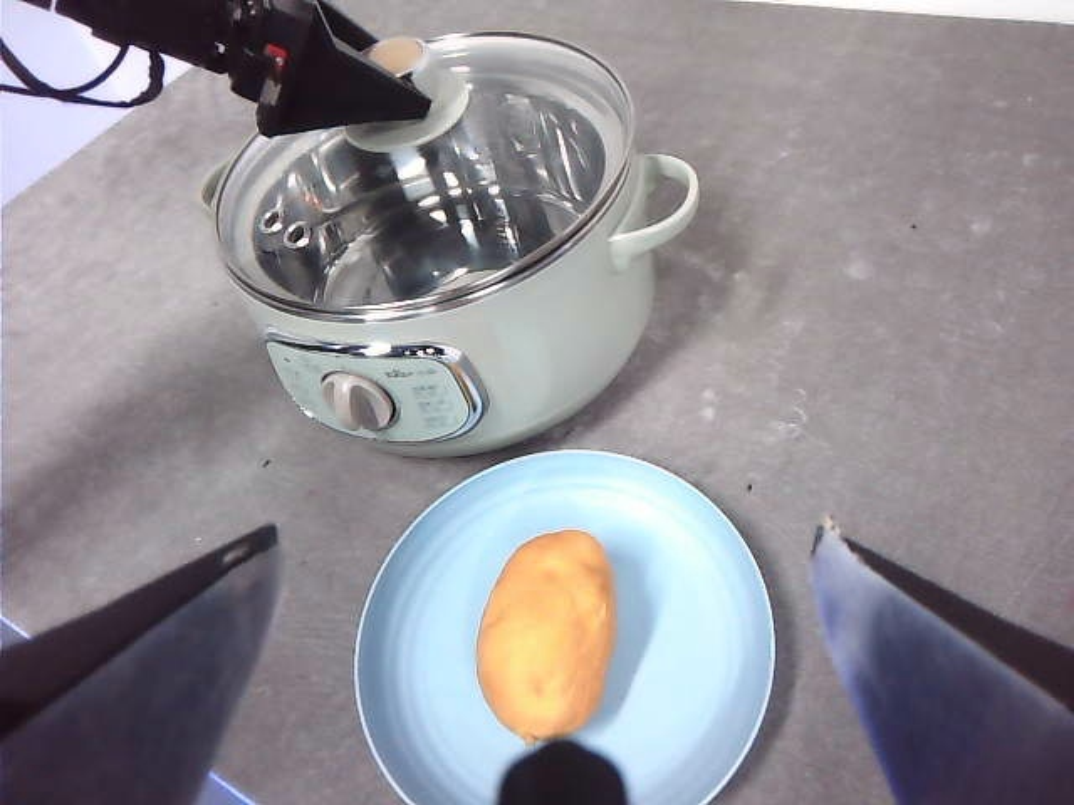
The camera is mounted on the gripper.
Query: If each had a box made to fit it snugly and you swapped their boxes, which would not fit in its new box, the potato or the knob? Format: JSON
Result: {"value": "the potato"}
Query: After rotating the picture half a turn, is the knob on the right or left of the potato? Format: JSON
Result: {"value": "right"}
Query: Looking from the camera, where would a wedge on the potato stop it from drifting sideways into the knob, left or right? Format: JSON
Result: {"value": "left"}
Query: Turn the image upside down: which of the knob or the potato would now appear lower? Format: JSON
Result: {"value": "the knob"}
Query: Suppose a gap were cut just big enough for the knob to drop through. Could the potato be dropped through it? Format: JSON
Result: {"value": "no"}
